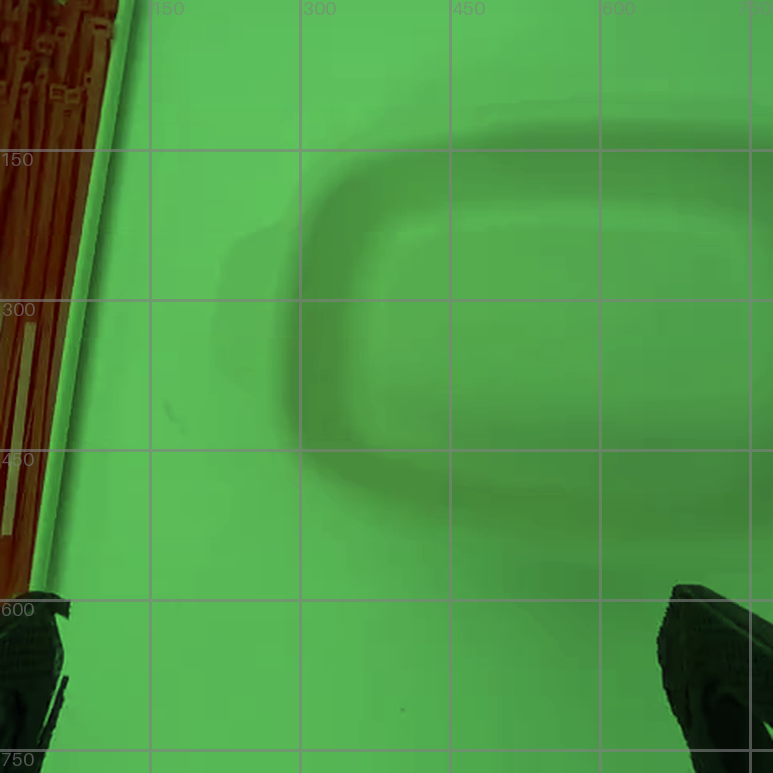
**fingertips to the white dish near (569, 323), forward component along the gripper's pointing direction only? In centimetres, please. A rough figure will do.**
15 centimeters forward.

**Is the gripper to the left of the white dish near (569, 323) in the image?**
yes

